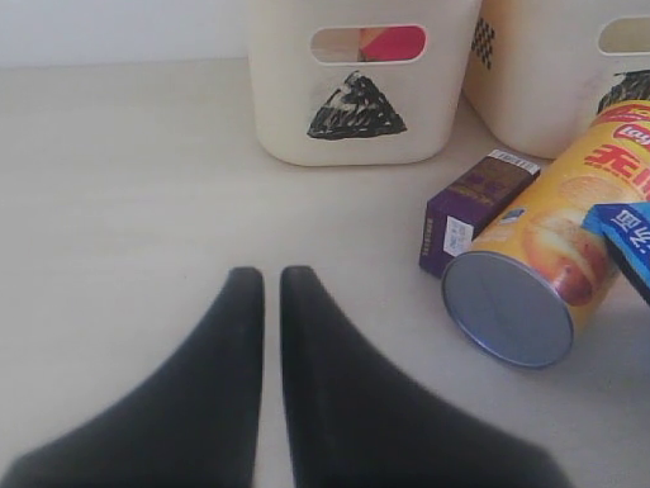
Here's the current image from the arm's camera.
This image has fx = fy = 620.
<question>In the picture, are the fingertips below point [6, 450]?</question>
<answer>no</answer>
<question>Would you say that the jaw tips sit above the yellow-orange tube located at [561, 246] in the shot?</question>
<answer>no</answer>
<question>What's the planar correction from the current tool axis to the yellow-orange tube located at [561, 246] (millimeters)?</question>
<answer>142 mm to the right, 75 mm down</answer>
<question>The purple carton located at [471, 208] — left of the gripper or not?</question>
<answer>no</answer>
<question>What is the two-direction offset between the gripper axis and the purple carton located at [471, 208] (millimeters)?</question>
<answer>113 mm to the right, 77 mm down</answer>
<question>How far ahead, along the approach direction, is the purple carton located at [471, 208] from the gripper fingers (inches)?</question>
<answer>9 in</answer>
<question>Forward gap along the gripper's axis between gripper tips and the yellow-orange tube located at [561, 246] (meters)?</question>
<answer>0.18 m</answer>
